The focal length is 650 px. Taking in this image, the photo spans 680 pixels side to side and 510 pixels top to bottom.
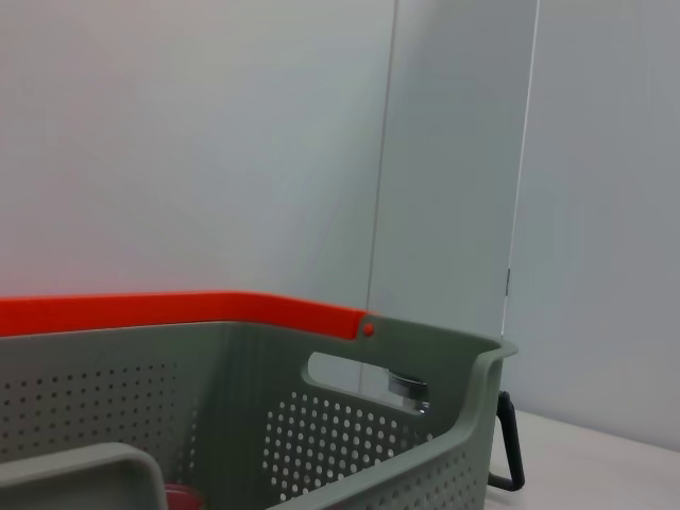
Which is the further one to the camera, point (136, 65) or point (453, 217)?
point (453, 217)

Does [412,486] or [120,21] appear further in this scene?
[120,21]

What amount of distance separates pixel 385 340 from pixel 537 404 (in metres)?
0.59

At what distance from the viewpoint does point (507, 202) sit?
95.8cm

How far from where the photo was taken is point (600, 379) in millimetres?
917

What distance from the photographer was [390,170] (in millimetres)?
709

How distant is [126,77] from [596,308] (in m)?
0.72

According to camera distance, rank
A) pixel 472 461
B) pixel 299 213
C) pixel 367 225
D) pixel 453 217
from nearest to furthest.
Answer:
pixel 472 461 → pixel 299 213 → pixel 367 225 → pixel 453 217

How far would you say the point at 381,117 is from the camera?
68.7 centimetres

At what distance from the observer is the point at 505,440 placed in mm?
616

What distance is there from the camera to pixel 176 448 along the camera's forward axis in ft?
1.65

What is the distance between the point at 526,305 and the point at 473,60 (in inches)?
14.94

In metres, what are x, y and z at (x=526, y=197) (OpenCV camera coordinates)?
(0.292, -0.095, 0.984)

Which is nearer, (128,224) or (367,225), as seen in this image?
(128,224)

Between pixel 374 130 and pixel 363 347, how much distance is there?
0.942 feet

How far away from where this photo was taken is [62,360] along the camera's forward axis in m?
0.43

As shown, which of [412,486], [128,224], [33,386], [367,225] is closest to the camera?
[412,486]

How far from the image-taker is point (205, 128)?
20.35 inches

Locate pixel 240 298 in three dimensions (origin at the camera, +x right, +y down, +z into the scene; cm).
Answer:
(-7.6, 3.2, 52.8)

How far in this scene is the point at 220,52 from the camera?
0.52m

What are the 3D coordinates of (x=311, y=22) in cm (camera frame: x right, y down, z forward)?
(-2.0, -21.5, 59.1)

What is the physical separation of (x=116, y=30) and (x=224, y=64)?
0.315 ft

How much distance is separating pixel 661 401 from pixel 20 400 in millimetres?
789
